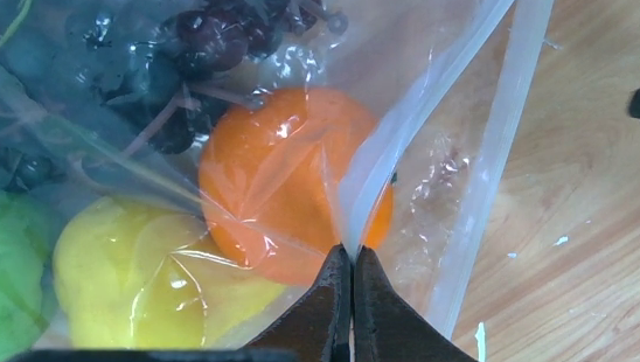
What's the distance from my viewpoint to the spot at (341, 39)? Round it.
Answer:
Approximately 22 centimeters
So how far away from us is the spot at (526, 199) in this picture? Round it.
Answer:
Approximately 24 centimeters
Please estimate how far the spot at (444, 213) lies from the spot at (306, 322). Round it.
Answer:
Approximately 16 centimeters
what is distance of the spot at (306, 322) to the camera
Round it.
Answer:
Approximately 9 centimeters
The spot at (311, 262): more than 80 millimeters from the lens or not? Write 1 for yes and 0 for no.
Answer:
1
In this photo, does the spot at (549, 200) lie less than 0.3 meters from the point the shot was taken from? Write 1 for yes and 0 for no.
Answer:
1
